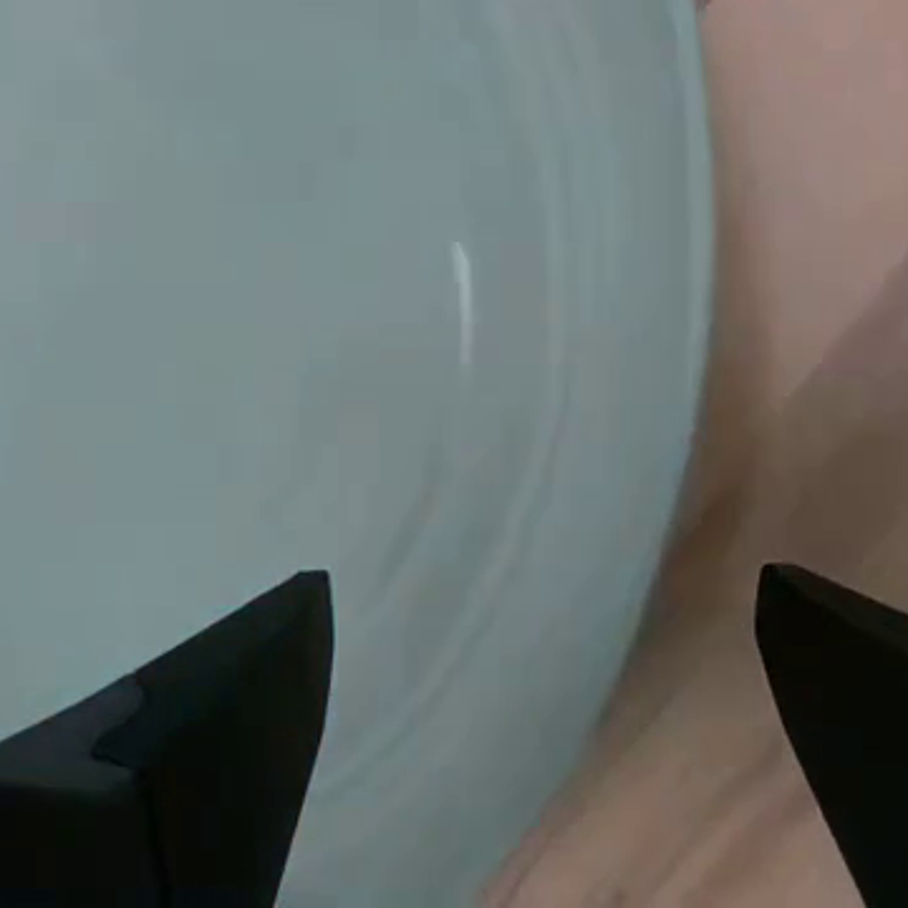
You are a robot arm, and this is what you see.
The horizontal and vertical correction to target the plate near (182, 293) is 64 millimetres left and 33 millimetres up.
